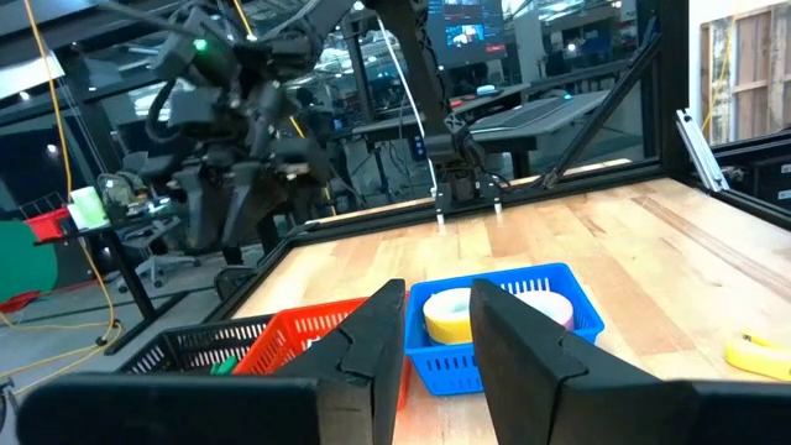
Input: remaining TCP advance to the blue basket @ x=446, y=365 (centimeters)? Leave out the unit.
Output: 16.2
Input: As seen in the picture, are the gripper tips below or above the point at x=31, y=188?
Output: below
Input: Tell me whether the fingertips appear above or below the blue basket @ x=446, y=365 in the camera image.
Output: above
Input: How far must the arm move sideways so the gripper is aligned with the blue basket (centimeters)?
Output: right: 2.7
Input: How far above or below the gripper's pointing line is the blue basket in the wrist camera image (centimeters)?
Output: down: 15.4
